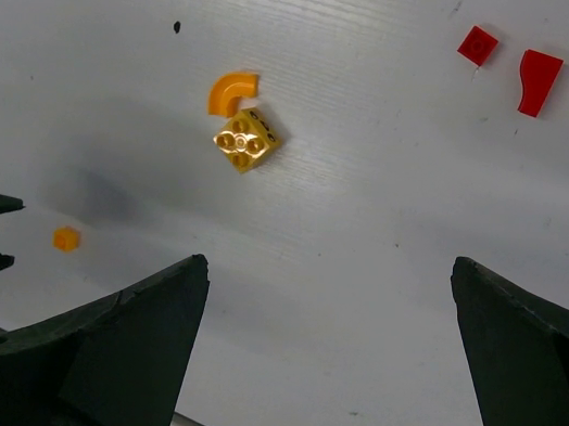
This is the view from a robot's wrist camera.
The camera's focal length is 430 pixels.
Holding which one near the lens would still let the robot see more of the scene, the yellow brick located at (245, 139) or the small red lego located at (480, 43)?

The small red lego.

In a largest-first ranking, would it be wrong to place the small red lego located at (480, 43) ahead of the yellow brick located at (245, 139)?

Yes.

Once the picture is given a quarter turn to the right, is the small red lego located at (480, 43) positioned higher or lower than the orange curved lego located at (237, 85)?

Lower.

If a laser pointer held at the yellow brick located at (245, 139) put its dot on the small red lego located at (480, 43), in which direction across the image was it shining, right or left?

Right.

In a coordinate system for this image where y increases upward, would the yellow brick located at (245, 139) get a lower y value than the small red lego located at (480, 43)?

Yes.

